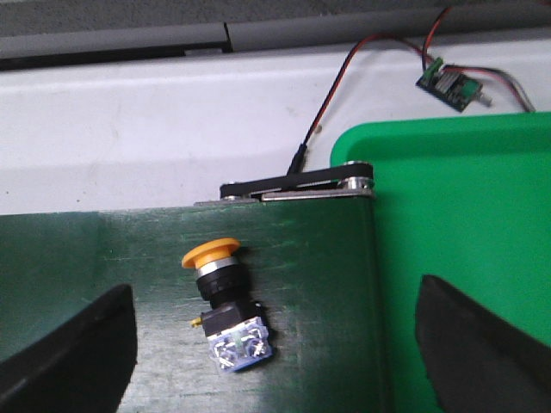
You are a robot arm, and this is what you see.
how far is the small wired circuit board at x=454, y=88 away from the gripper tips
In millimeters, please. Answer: approximately 340 mm
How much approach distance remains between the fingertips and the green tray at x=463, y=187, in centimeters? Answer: approximately 24.0 cm
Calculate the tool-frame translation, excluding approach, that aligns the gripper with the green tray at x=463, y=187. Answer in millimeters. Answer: right 155 mm, down 47 mm
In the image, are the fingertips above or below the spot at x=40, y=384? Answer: above
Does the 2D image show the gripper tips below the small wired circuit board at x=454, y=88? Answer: yes
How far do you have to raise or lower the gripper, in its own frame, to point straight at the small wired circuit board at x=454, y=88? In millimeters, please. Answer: up 27 mm
